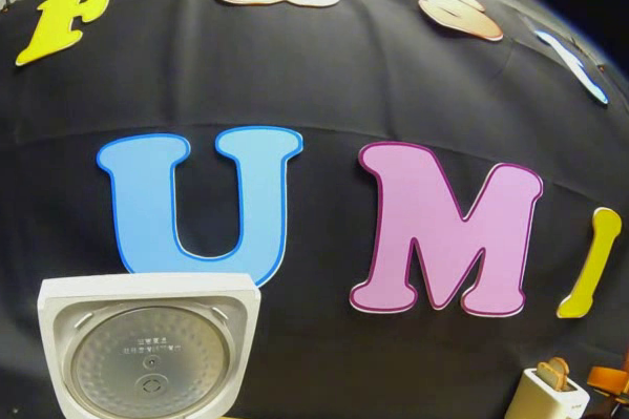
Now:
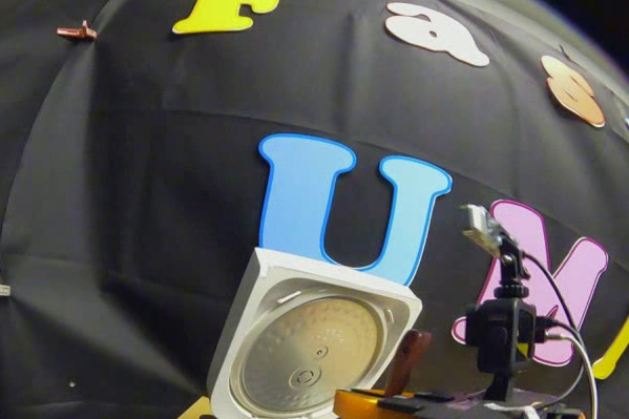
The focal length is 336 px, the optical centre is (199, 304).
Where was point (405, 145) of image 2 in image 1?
[242, 114]
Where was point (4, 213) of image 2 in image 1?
out of view
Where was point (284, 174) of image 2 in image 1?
[123, 181]
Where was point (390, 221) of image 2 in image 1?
[240, 199]
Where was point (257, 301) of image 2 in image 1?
[50, 332]
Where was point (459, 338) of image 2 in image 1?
[361, 307]
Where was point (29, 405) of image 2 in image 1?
out of view
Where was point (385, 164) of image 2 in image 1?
[221, 141]
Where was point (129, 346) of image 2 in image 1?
hidden
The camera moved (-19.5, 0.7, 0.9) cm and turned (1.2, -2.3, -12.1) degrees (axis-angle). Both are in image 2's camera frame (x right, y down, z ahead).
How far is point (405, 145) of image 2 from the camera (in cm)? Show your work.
Match in image 1: (242, 114)
Lens distortion: too large to triangulate
Depth: about 42.7 cm
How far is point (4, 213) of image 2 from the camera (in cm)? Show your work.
Match in image 1: out of view, so can't triangulate
Depth: about 57.0 cm
